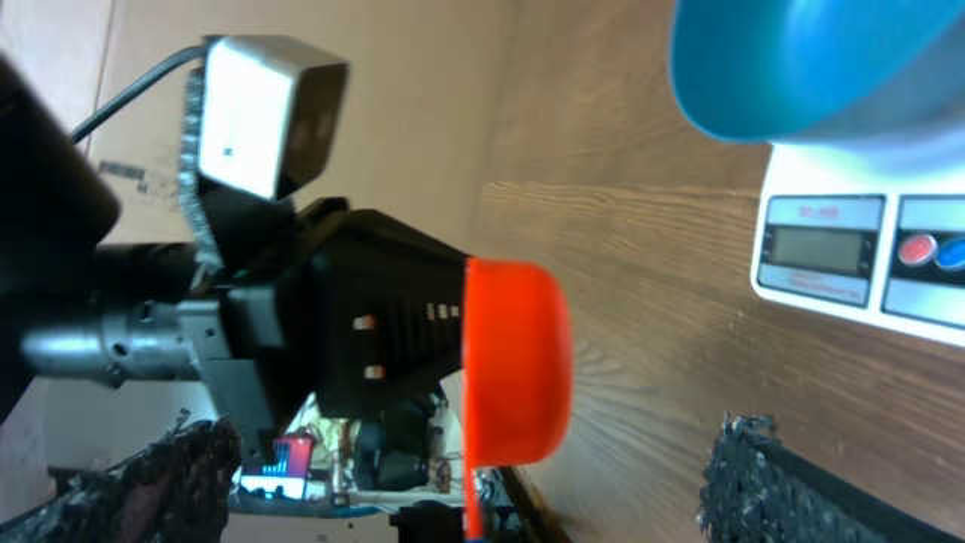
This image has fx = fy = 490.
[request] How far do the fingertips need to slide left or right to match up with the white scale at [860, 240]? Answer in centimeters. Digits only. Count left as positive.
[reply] -19.0
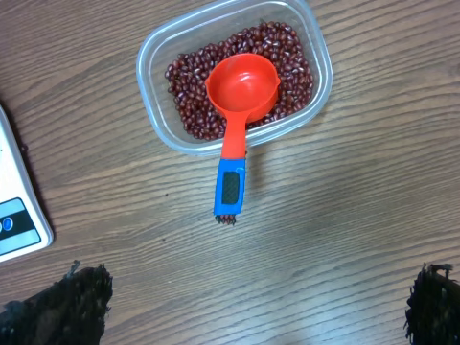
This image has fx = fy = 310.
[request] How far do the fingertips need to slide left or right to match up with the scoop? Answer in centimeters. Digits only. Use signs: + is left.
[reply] 2.2
